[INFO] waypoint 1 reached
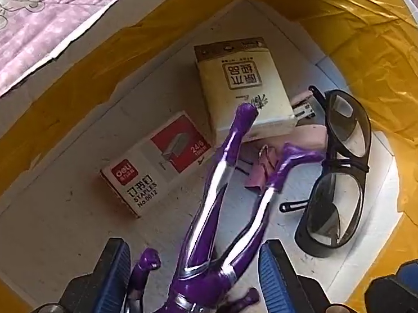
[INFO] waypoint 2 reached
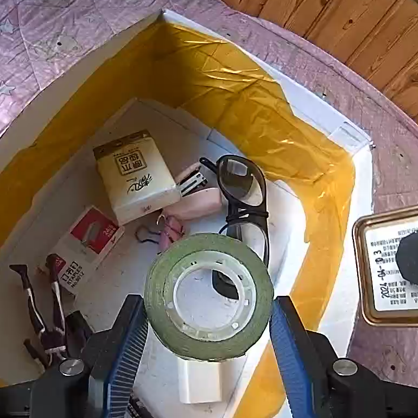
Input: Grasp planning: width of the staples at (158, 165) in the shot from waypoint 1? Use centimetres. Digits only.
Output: 3.6
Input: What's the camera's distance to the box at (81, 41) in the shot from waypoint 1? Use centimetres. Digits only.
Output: 11.8
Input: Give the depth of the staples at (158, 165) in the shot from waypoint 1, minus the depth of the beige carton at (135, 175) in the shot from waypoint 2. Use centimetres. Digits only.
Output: -4.6
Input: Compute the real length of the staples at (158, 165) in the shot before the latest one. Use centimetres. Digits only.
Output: 6.8
